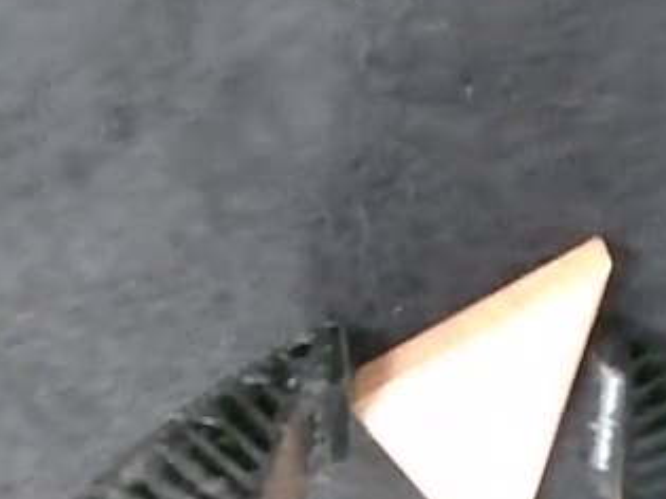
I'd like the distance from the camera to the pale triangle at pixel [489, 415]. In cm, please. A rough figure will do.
11 cm
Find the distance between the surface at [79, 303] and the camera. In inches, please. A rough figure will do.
5 in
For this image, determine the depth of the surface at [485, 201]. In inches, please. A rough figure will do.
4 in
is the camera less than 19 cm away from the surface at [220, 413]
Yes
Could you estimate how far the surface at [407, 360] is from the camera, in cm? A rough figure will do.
11 cm
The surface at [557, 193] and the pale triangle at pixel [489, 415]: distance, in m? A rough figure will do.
0.03 m
